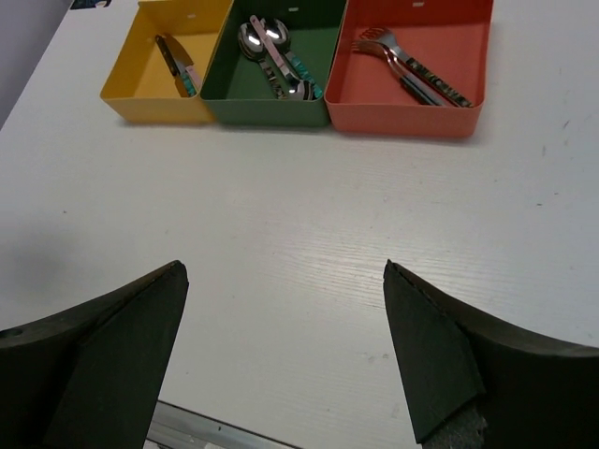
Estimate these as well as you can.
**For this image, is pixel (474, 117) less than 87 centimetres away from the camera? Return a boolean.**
True

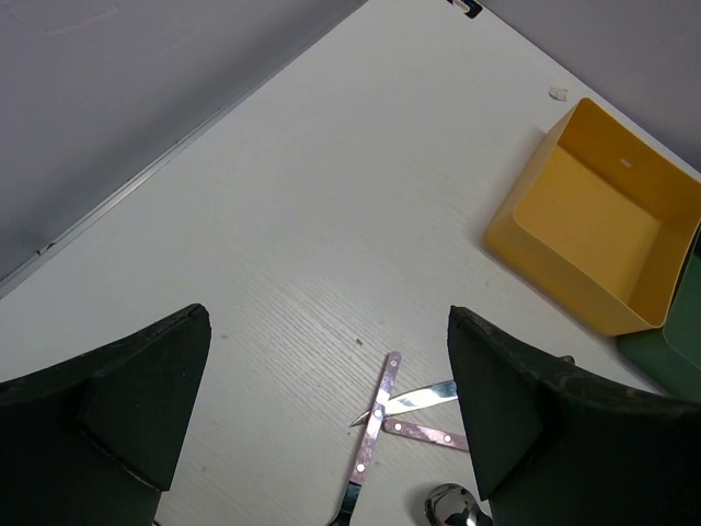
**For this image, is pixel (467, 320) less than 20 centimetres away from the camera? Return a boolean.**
True

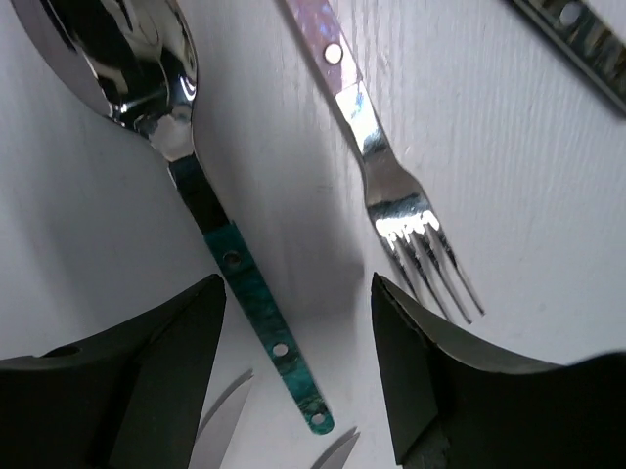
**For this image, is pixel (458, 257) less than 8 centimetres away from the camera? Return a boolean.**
False

